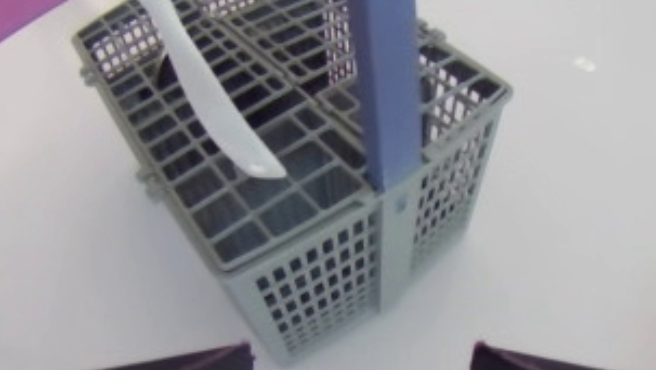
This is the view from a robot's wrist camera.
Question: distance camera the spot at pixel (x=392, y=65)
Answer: 0.142 metres.

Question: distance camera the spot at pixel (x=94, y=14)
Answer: 0.530 metres.

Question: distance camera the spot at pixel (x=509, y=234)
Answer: 0.295 metres.

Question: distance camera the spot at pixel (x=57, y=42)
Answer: 0.503 metres.

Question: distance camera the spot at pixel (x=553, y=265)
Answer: 0.279 metres.

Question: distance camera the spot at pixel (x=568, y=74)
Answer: 0.389 metres.

